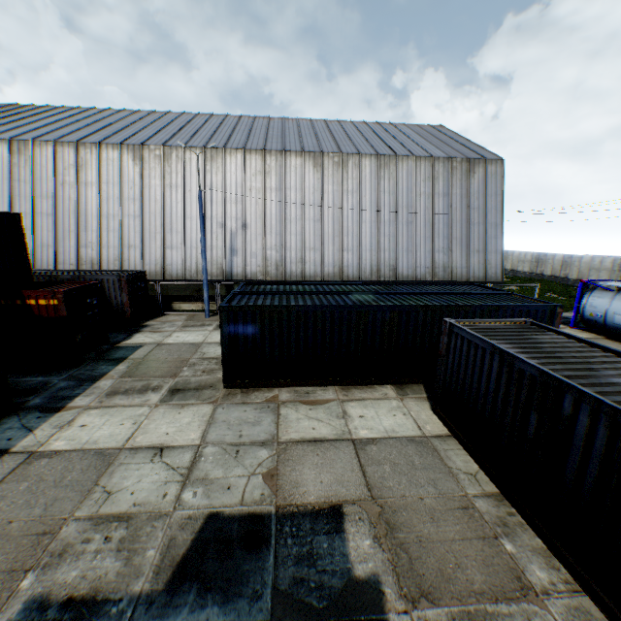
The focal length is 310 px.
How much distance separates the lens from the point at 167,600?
15.1 ft

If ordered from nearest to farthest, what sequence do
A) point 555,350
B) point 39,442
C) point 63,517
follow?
1. point 63,517
2. point 555,350
3. point 39,442

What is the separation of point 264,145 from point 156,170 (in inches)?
319

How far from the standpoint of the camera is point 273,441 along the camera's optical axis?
322 inches

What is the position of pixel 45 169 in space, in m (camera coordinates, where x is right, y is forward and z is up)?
(-18.56, 21.72, 9.88)

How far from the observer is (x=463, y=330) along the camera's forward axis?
8086 mm

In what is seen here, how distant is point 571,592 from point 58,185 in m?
30.5

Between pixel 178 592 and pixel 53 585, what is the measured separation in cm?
193

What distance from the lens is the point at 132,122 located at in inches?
1058

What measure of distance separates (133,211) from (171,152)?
501 centimetres

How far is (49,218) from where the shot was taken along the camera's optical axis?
71.5 feet

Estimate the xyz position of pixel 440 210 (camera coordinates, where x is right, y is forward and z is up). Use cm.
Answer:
(1010, 2422, 783)

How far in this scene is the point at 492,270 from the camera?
24625 millimetres

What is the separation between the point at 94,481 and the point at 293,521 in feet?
14.7

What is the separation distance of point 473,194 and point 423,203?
4189mm

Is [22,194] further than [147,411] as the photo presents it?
Yes

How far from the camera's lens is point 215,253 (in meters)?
22.8

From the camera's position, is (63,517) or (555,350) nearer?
(63,517)

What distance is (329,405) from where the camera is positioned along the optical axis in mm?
10000

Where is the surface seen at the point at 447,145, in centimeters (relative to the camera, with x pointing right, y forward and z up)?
(1210, 2738, 1459)

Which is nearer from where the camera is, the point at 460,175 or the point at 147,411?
the point at 147,411

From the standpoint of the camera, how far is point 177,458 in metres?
7.51

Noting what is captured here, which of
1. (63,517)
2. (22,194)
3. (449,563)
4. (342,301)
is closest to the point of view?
(449,563)
